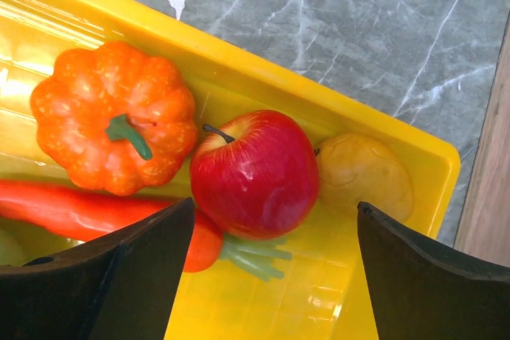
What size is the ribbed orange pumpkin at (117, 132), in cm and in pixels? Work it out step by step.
True span ≈ 7.6 cm
Endpoints: (101, 46), (129, 194)
Span in pixels = √((129 - 101)² + (194 - 46)²) = 151 px
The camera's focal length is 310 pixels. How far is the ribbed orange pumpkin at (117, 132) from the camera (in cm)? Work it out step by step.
Distance = focal length · true span / span in pixels = 310 · 7.6 / 151 = 15.6 cm
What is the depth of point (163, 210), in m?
0.125
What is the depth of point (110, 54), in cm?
14.9
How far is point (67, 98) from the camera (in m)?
0.144
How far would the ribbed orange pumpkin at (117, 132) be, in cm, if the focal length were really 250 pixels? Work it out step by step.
Distance = focal length · true span / span in pixels = 250 · 7.6 / 151 = 12.6 cm
